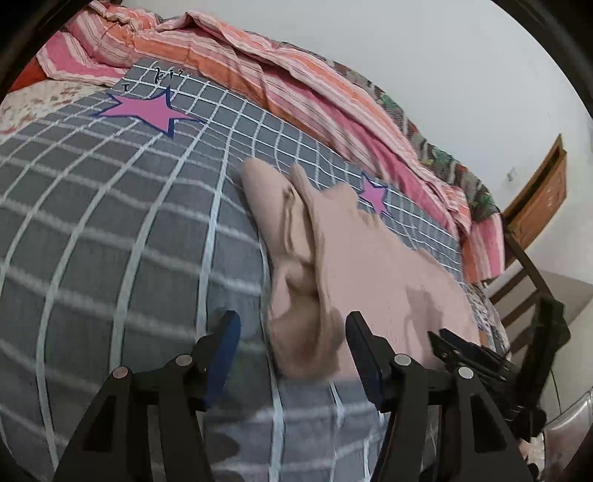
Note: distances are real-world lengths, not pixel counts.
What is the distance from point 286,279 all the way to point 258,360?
2.13 inches

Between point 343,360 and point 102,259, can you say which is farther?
point 343,360

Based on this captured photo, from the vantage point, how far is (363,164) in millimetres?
499

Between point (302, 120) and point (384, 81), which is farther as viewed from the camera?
point (384, 81)

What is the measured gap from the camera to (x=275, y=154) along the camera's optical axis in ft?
1.20

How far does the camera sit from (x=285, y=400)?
0.11 metres

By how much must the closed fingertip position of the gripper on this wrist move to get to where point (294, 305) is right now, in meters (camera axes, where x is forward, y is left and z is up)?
(0.006, -0.001, 0.006)

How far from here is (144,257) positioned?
105 millimetres

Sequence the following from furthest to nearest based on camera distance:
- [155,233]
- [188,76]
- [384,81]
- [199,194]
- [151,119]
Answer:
[384,81]
[188,76]
[151,119]
[199,194]
[155,233]

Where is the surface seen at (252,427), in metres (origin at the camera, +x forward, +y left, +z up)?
(0.092, 0.021, -0.087)

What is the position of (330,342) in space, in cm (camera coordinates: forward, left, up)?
(12.1, -2.1, -4.8)

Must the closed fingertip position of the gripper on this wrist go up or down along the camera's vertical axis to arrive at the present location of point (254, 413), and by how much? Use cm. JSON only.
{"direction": "down", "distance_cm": 4.5}

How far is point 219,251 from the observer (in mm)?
139

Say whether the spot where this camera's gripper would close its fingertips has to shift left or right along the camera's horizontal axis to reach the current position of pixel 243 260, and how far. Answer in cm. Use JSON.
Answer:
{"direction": "left", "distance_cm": 3.2}

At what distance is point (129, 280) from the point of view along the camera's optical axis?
94 mm

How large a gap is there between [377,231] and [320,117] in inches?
10.99

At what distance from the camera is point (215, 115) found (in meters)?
0.32

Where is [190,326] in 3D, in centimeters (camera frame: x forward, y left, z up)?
(10.3, 5.2, -3.4)

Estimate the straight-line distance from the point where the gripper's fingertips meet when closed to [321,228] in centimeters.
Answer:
7.3

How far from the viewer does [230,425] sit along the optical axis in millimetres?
90

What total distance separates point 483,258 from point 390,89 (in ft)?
2.14

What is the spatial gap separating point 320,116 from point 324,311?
442 mm

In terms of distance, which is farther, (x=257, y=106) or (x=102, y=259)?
(x=257, y=106)

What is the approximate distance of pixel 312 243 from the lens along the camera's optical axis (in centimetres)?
16.3

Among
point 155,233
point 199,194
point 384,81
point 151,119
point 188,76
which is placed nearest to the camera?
point 155,233

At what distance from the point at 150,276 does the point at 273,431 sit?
10.4 cm

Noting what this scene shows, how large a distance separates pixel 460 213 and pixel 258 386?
82.1 cm
